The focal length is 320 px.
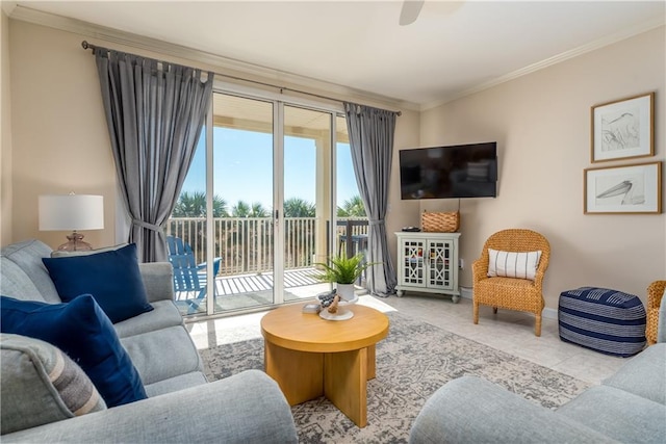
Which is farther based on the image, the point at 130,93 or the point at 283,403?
the point at 130,93

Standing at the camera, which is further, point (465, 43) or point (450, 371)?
point (465, 43)

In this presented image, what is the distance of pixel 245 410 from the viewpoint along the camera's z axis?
65cm

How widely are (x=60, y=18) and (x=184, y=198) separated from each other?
5.46 ft

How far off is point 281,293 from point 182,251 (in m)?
1.16

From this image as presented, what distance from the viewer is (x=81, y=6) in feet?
7.79

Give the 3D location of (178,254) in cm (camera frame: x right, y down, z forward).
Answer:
(-153, 32, 313)

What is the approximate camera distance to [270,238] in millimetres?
3615

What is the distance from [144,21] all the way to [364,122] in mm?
2492

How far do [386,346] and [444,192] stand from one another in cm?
212

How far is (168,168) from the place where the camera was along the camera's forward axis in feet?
9.55

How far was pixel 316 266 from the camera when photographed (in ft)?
13.0

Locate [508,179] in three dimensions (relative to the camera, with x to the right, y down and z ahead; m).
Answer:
(1.99, -0.48, 3.60)

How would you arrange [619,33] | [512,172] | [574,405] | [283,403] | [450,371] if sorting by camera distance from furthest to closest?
[512,172] → [619,33] → [450,371] → [574,405] → [283,403]

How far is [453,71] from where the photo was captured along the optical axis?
347 cm

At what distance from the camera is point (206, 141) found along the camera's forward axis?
320cm

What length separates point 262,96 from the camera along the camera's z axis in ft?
11.3

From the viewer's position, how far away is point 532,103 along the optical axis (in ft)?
11.0

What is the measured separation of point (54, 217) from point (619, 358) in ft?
13.4

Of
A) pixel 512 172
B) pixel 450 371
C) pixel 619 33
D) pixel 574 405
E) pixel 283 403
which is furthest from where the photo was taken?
pixel 512 172

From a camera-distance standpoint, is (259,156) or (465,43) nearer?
(465,43)

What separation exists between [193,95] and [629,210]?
3995 mm

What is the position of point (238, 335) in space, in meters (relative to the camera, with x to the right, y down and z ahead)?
(-0.82, 0.99, 2.76)
